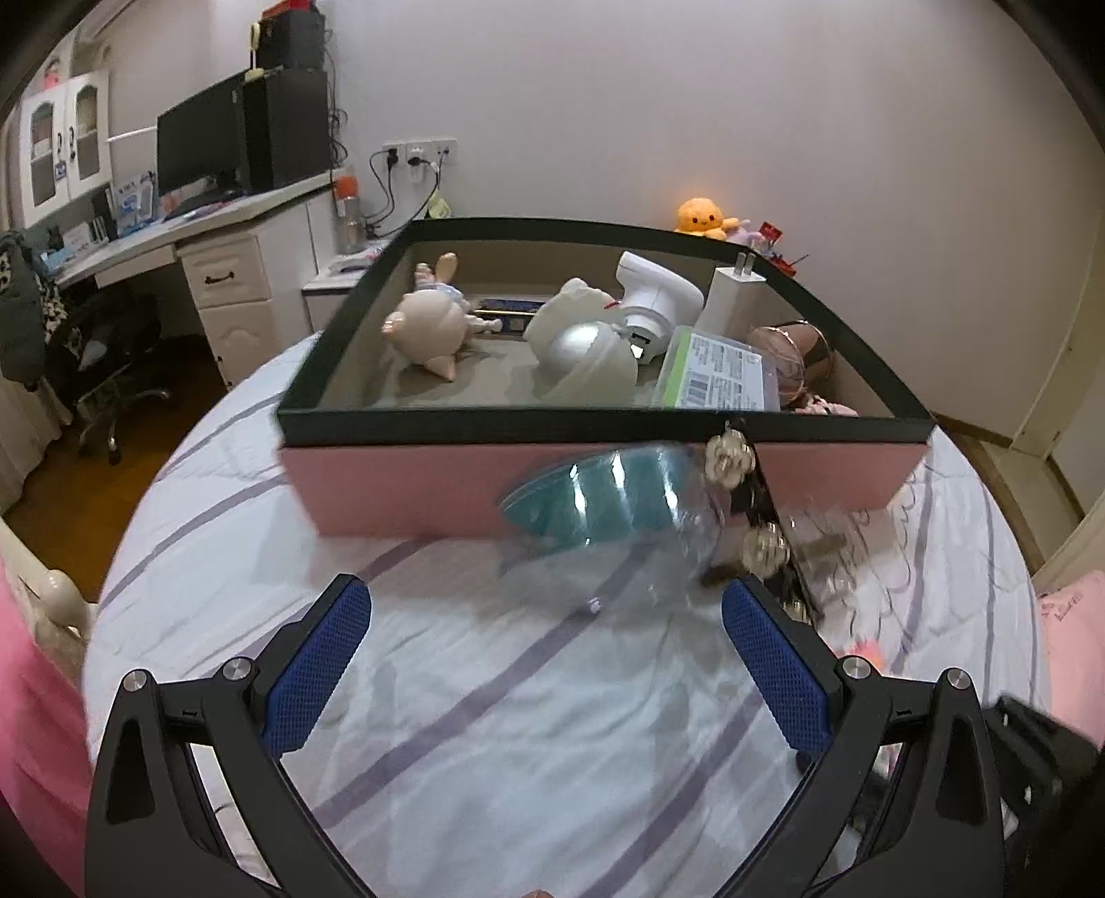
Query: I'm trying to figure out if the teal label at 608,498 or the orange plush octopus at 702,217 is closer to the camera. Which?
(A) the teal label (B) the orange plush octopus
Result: A
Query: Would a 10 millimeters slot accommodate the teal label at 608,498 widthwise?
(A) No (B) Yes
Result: A
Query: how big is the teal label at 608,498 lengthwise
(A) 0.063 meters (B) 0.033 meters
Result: A
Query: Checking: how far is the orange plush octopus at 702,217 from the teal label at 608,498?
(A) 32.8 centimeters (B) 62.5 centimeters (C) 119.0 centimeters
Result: C
